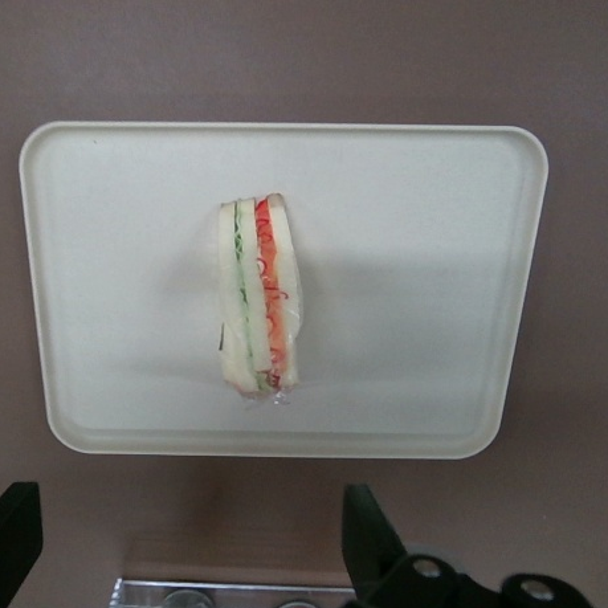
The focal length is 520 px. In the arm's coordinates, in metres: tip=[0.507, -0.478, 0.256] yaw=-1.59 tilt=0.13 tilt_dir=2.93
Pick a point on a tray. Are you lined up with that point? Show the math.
Tray: pixel (413, 219)
Spot straight below the gripper: (221, 321)
Gap right in the picture ≈ 0.142 m
Gap up in the picture ≈ 0.062 m
Picture right, in the arm's axes = (cos(yaw), sin(yaw)) = (cos(-1.59), sin(-1.59)) = (-0.019, -1.000)
Picture up, in the arm's axes = (-sin(yaw), cos(yaw)) = (1.000, -0.019)
Move = gap right × picture right + gap up × picture up = 0.142 × (-0.019, -1.000) + 0.062 × (1.000, -0.019) = (0.059, -0.143) m
Goal = tip + move = (0.507, -0.478) + (0.059, -0.143) = (0.566, -0.621) m
Length of the move = √(0.059² + (-0.143)²) = 0.155 m
Lined up (within 0.02 m)? 0.155 ≥ 0.02, so no
